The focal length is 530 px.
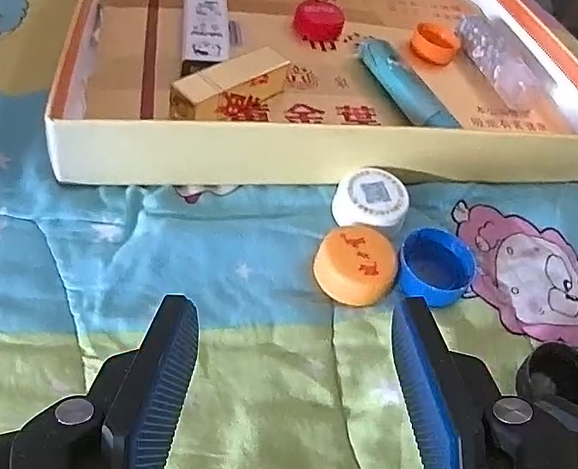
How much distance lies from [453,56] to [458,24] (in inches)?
2.79

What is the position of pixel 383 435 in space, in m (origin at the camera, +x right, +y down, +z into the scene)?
(0.029, 0.064, 0.158)

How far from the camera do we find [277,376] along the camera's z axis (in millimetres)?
166

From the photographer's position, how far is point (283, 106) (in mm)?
252

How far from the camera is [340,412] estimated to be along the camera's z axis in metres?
0.162

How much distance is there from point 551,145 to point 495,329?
10.2 centimetres

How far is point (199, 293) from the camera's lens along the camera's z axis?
7.01 inches

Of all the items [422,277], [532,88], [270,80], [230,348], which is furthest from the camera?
[532,88]

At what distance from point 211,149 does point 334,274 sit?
65 mm

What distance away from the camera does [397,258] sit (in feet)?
0.635

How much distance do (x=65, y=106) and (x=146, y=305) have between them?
90 millimetres

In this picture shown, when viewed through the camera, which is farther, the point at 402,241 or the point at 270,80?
the point at 270,80

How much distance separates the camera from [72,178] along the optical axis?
19.5 centimetres

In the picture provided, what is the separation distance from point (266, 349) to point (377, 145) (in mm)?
93

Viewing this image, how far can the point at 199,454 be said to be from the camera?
144 millimetres

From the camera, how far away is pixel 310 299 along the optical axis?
0.186 meters

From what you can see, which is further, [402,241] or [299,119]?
[299,119]

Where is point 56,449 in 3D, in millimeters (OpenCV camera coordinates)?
(-35, 33, 70)

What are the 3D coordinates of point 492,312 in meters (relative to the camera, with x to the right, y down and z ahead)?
(0.078, 0.031, 0.192)

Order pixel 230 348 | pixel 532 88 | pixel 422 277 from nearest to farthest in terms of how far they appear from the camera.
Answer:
1. pixel 230 348
2. pixel 422 277
3. pixel 532 88

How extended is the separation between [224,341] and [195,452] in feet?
0.129

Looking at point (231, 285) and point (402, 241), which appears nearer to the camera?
point (231, 285)

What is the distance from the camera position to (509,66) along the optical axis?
0.292 metres
